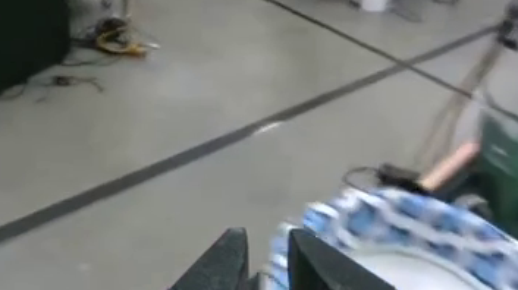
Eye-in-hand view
Operator: In the wrist image, what vertical offset does the blue-patterned white bowl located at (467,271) have from the end effector's pointing axis?
Robot: 4.5 in down
Operator: Estimate the distance between the camera and the blue-patterned white bowl.
Robot: 12.1 in
Operator: how much to nudge the hand left or right for the blue-patterned white bowl
Robot: 5.8 in to the right
